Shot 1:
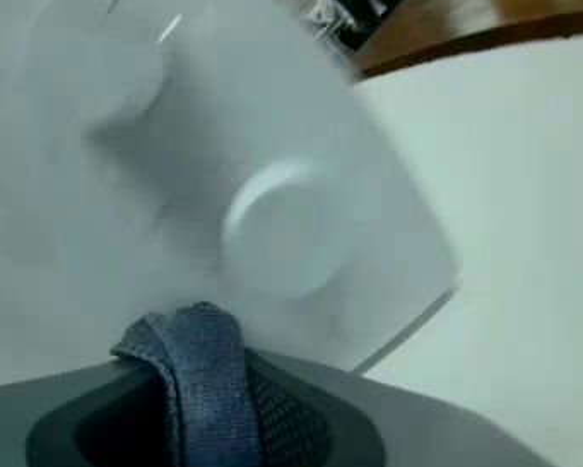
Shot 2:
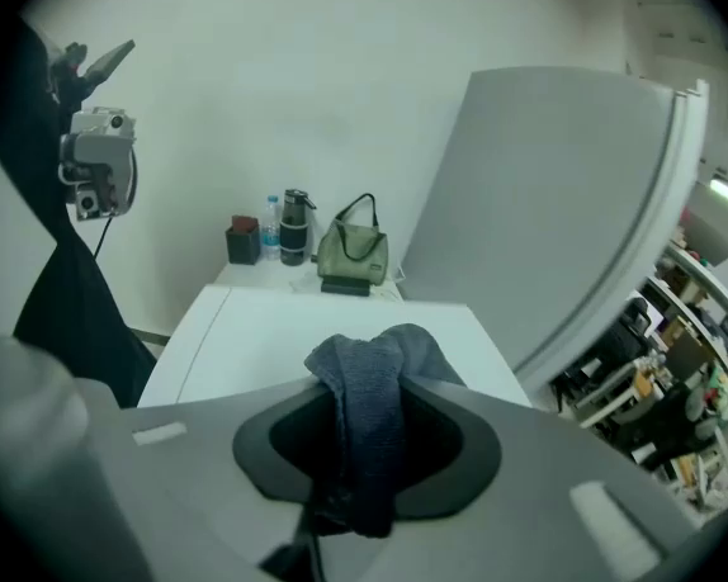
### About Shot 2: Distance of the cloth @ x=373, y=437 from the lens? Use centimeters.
8.3 centimetres

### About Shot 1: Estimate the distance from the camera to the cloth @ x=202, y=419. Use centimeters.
7.9 centimetres

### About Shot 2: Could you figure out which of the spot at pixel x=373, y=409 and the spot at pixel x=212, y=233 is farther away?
The spot at pixel x=212, y=233

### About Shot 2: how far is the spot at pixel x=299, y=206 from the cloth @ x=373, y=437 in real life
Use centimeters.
58.6 centimetres

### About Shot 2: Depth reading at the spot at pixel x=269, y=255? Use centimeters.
62.7 centimetres

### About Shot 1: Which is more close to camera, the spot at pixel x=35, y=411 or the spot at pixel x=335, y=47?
The spot at pixel x=35, y=411

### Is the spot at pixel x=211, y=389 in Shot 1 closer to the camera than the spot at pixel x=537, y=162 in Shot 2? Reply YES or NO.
YES

